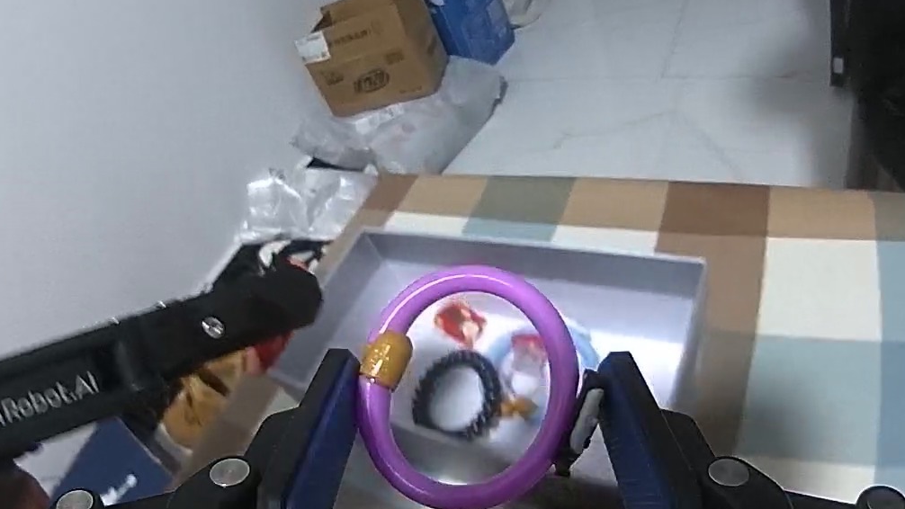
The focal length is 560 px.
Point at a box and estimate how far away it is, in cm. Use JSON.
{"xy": [374, 50], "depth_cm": 111.0}
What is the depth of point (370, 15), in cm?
106.6
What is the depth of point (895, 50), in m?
0.342
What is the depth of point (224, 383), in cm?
83.8
